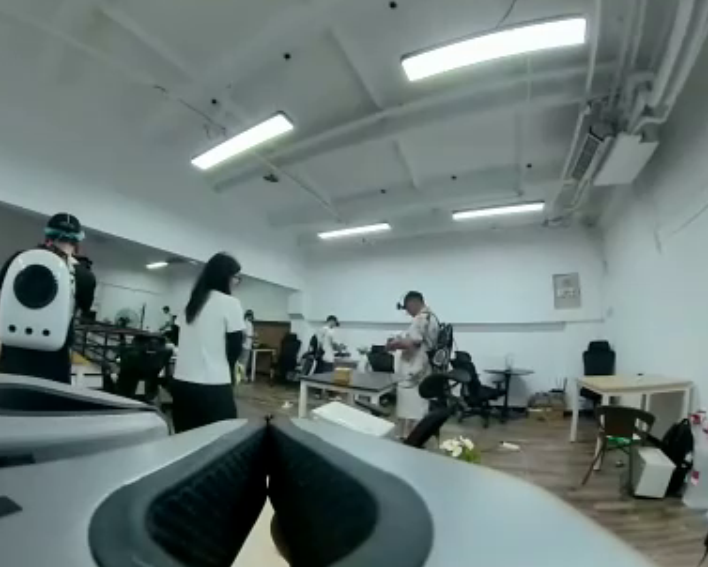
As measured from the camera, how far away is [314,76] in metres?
2.475

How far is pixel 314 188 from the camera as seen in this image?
14.219ft

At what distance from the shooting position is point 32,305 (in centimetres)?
67.6

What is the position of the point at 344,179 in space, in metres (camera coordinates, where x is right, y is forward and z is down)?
(-0.097, 4.212, -1.569)

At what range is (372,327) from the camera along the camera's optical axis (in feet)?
18.095

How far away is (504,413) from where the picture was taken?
416.3 centimetres

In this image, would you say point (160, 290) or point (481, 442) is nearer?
point (481, 442)

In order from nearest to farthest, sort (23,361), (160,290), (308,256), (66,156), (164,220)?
(23,361)
(66,156)
(164,220)
(160,290)
(308,256)

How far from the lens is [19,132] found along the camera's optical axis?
141.3 centimetres

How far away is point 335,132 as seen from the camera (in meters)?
3.058

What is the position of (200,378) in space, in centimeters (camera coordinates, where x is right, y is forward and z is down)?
(-77.2, 128.0, 50.5)

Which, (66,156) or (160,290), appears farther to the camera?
(160,290)

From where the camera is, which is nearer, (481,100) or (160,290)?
(481,100)

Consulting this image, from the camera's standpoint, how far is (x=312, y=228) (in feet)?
17.198

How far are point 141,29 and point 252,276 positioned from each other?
3.887 m

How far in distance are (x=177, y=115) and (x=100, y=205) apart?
1.420 meters

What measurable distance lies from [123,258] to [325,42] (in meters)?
4.702

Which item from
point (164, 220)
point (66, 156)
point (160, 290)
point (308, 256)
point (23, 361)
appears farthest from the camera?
point (308, 256)

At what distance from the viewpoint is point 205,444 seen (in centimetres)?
7.3

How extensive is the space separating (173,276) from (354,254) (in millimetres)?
3607

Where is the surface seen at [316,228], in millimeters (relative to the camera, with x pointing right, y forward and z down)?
(-669, 5209, -1028)

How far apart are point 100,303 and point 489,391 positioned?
6458 mm

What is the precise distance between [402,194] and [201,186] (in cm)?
311.4
